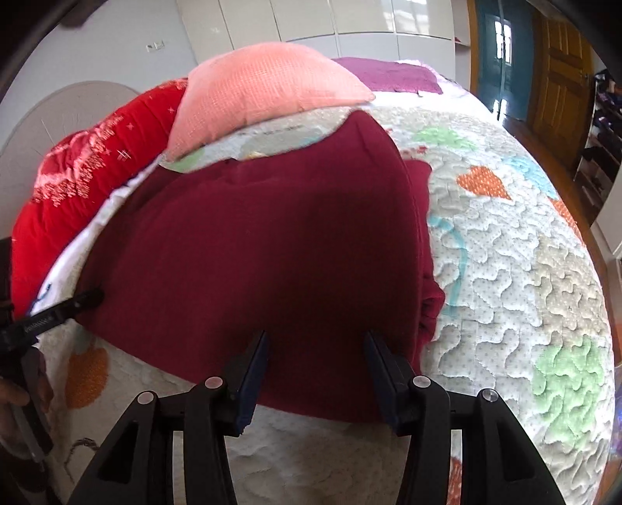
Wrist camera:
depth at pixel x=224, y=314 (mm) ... 146
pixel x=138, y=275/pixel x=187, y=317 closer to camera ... pixel x=187, y=317
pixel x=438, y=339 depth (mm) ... 125
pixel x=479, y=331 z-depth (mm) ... 119
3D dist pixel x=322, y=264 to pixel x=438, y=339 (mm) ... 84
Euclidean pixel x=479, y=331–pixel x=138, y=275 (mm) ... 275
